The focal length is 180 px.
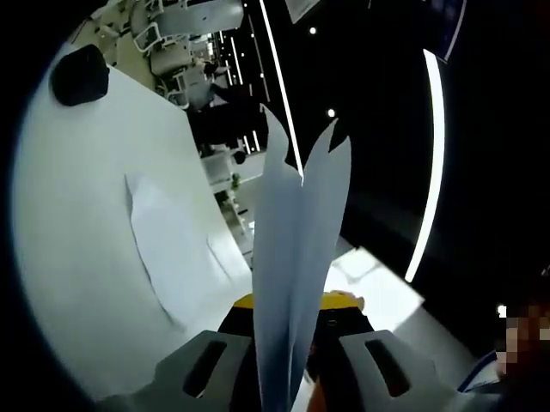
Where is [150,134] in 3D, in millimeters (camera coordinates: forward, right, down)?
(255, -278, -143)

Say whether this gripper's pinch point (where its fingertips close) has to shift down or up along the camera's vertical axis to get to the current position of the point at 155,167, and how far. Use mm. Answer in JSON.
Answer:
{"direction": "up", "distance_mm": 122}

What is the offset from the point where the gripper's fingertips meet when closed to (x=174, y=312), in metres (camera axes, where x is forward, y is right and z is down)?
(0.032, -0.140, 0.077)

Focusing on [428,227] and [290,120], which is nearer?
[428,227]

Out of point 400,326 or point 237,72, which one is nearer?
point 400,326

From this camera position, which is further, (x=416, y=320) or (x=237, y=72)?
(x=237, y=72)

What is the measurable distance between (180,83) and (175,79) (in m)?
0.132

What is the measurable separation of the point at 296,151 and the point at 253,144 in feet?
6.536

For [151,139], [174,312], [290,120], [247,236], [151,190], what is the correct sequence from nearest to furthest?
[174,312]
[151,190]
[151,139]
[247,236]
[290,120]

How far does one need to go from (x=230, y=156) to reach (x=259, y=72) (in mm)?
3834

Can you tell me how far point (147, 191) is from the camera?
20.6cm

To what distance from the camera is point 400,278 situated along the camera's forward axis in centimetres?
246.1

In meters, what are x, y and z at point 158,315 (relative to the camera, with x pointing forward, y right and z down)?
(0.124, -0.139, 0.113)

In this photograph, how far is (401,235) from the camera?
8.515 ft

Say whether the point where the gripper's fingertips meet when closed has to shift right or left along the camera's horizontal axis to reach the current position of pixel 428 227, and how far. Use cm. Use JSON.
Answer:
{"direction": "right", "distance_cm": 153.7}

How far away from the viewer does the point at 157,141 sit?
0.952 feet

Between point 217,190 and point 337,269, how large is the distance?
256.4 centimetres

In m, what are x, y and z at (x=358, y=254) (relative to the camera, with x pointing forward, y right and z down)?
(3.277, 1.304, 0.926)

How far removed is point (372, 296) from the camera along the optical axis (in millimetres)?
2373

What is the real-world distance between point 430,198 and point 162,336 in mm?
2100

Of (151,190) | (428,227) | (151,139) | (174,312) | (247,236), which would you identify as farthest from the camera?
(247,236)

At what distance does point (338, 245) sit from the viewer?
3.646 m

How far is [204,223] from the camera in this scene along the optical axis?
1.745 feet

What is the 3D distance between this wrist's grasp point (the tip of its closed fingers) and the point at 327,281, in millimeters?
3115

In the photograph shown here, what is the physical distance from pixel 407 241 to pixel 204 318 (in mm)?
3069

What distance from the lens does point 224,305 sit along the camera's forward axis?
1.162ft

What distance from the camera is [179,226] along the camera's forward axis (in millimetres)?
301
